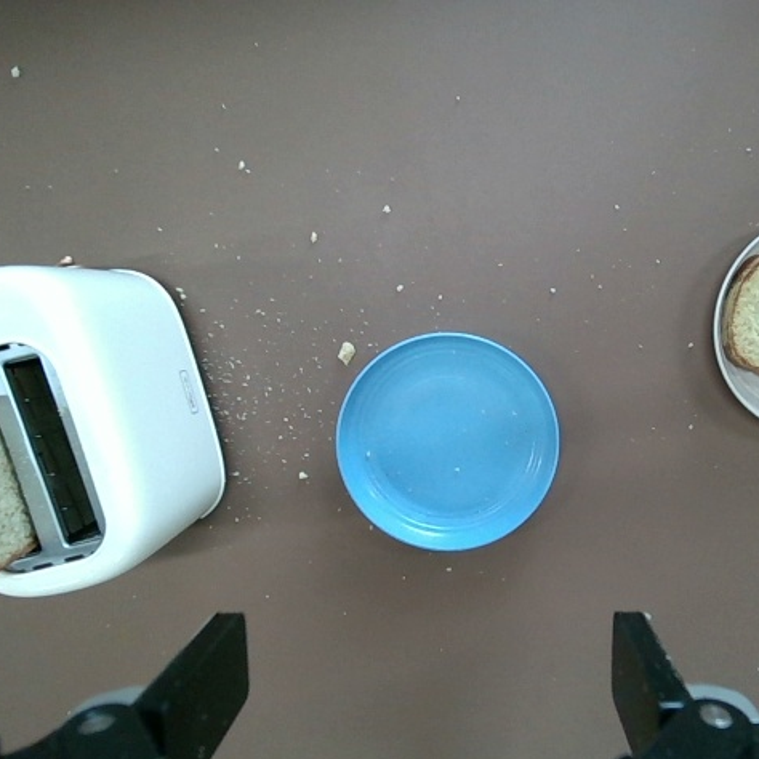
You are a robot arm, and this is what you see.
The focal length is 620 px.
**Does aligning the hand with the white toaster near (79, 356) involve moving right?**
No

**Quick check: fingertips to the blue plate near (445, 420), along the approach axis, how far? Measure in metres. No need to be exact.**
Around 0.40 m forward.

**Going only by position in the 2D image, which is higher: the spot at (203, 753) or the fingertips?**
In the 2D image, the fingertips appear higher than the spot at (203, 753).

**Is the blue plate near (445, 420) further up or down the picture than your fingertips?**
The blue plate near (445, 420) is further up in the picture.

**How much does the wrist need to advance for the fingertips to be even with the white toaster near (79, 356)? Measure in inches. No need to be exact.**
The white toaster near (79, 356) is 9 in ahead.

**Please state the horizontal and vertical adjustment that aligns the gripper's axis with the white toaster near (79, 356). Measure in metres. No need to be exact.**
Move 0.24 m left and 0.06 m up.

